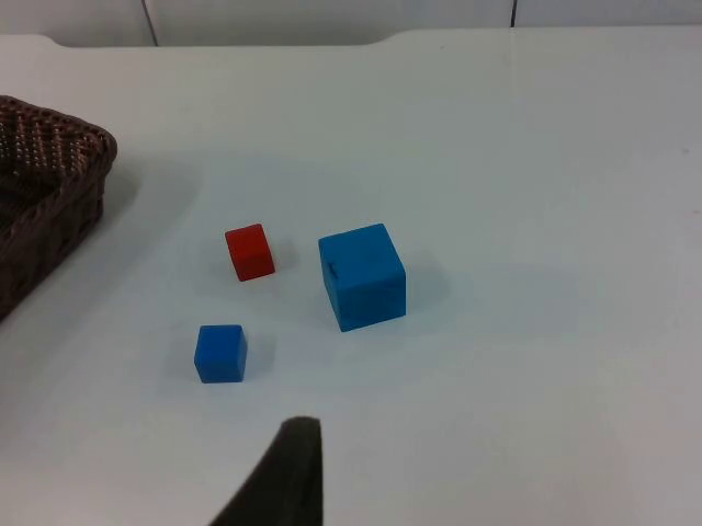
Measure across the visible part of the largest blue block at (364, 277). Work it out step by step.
Real span ≈ 6.8 cm
Endpoints: (353, 230), (376, 323)
Apparent span = √((376 − 353)² + (323 − 230)²) = 96 px
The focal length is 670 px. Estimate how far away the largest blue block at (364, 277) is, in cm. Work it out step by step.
Depth = focal length × real span ÷ apparent span = 670 × 6.8 ÷ 96 = 47.5 cm
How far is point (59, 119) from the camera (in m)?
0.541
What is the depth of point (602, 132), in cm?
59.5
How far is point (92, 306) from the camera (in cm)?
50.5
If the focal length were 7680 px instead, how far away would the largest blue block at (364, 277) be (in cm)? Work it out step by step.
Depth = focal length × real span ÷ apparent span = 7680 × 6.8 ÷ 96 = 544.0 cm
